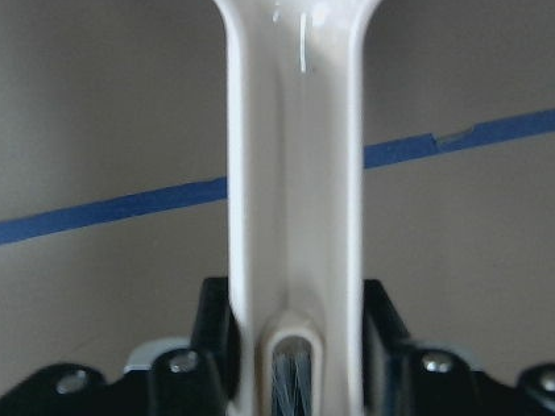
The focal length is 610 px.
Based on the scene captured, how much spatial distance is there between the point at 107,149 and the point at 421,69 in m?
0.126

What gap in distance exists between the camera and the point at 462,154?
9.88 inches

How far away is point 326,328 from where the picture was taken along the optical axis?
0.490 ft

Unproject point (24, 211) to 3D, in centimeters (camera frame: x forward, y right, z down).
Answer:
(24.0, -10.1, 0.1)

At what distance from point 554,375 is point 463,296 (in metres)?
0.167

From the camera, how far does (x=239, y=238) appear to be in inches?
5.70

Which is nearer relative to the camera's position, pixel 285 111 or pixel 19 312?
pixel 285 111

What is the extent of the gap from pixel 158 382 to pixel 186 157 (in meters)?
0.146

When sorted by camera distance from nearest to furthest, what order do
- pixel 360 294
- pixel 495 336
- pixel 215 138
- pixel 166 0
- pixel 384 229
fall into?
1. pixel 360 294
2. pixel 166 0
3. pixel 215 138
4. pixel 384 229
5. pixel 495 336

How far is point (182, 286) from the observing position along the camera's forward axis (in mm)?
257

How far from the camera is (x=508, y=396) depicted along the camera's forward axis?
11.0 cm

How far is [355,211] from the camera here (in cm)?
14.7

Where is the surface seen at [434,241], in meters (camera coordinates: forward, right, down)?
(0.262, 0.066, 0.014)

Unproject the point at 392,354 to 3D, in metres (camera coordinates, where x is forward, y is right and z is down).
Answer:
(0.121, 0.022, 0.028)

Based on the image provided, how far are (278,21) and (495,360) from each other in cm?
20.4

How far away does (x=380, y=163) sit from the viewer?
0.248 meters

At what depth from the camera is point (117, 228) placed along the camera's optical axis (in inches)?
9.68

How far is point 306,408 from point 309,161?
6.1cm

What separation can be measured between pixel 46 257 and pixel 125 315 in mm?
41

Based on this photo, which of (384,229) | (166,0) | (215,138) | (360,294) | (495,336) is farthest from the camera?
(495,336)

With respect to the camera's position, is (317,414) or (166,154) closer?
(317,414)

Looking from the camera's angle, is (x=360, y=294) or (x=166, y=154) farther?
(x=166, y=154)

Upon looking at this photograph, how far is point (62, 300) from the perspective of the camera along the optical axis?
254 mm
